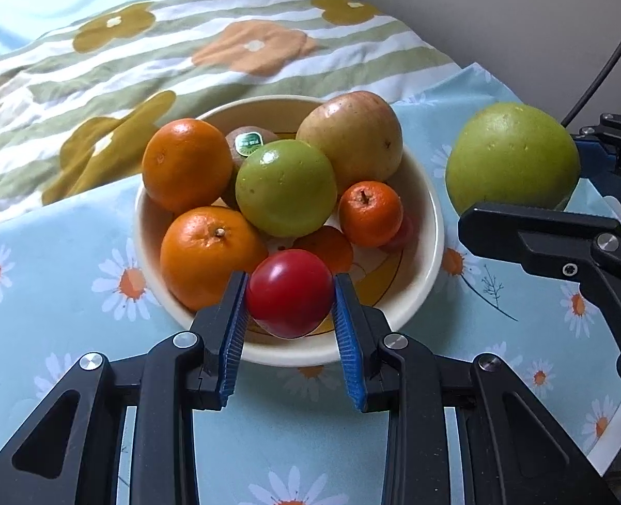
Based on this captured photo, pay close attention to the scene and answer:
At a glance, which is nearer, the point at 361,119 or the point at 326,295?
the point at 326,295

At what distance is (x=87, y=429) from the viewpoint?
0.149 feet

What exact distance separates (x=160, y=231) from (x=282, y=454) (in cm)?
15.3

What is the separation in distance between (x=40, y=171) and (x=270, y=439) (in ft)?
1.913

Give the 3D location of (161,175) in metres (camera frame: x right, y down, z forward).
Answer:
(-0.082, -0.040, 0.159)

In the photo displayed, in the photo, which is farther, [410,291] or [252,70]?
[252,70]

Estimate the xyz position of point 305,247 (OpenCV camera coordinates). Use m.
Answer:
(-0.003, -0.003, 0.180)

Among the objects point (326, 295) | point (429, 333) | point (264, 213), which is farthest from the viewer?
point (429, 333)

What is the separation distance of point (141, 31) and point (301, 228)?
0.817 metres

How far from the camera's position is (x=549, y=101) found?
1.939ft

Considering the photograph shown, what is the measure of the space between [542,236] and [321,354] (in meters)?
0.114

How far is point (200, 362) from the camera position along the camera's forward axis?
0.077 meters

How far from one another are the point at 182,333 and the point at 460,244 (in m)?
0.216

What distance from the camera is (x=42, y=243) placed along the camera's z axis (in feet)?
0.611

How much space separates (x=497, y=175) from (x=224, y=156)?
0.141 metres

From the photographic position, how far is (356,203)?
17.3 centimetres

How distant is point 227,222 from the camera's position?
15.7 centimetres

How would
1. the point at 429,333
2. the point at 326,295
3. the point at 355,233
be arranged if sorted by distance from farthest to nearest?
the point at 429,333, the point at 355,233, the point at 326,295

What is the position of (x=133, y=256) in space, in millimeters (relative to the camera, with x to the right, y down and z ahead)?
(-121, 7, 196)

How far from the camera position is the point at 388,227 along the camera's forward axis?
0.172 m

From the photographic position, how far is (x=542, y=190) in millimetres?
77

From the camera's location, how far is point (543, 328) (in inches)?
8.13

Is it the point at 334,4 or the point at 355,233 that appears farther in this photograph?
the point at 334,4
